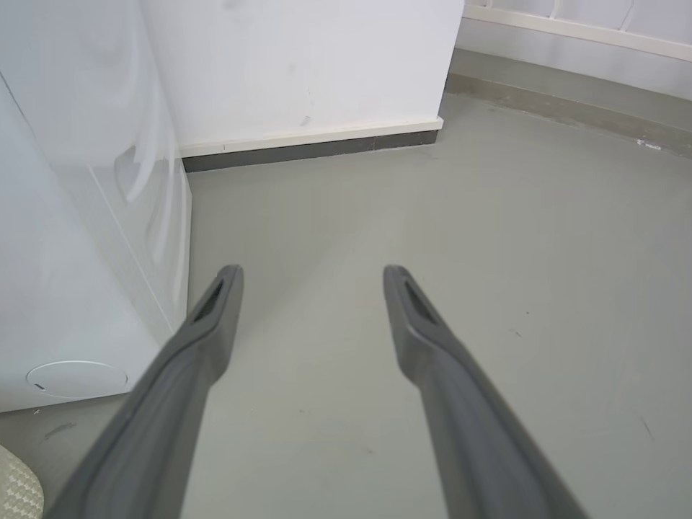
- From this vantage point, how far off is pixel (132, 219) (centimetres)?
= 38.1
- which is deeper the white wall near (309, 71) or pixel (148, 138)
= white wall near (309, 71)
